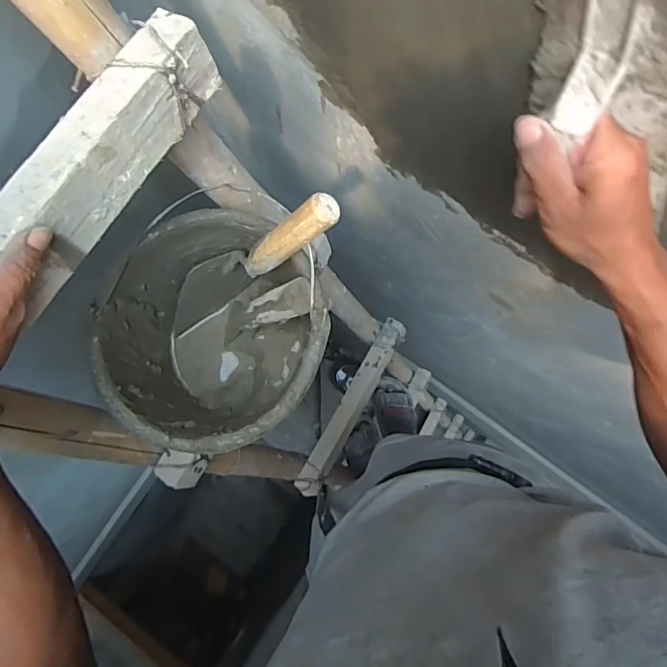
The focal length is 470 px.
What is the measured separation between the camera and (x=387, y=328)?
1.076 meters

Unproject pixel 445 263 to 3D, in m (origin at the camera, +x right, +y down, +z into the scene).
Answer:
(0.176, -0.116, 0.749)

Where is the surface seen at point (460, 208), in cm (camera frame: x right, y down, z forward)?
(14.8, -15.1, 54.9)

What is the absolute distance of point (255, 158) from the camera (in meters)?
0.873

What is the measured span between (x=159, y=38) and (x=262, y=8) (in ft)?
0.487

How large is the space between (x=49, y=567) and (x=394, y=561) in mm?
233

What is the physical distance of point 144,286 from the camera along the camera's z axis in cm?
51.4

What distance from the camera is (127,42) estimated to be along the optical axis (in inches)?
13.44

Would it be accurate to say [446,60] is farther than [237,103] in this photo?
No

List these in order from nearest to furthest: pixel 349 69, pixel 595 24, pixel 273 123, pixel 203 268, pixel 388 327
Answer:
pixel 595 24, pixel 349 69, pixel 203 268, pixel 273 123, pixel 388 327

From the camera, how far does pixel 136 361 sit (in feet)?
1.675

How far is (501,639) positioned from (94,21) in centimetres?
45.2

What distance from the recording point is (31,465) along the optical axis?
108.9cm

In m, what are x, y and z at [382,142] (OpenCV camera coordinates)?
(0.055, -0.222, 0.526)

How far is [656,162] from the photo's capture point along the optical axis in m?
0.302

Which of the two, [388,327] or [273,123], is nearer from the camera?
[273,123]

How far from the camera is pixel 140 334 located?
52.6 cm

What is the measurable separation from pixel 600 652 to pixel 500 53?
1.094 feet

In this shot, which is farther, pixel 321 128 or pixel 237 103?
pixel 237 103

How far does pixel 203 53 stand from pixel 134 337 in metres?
0.300

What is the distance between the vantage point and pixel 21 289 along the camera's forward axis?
0.299m

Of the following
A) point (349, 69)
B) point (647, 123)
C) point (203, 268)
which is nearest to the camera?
point (647, 123)

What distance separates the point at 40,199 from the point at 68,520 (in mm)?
1547
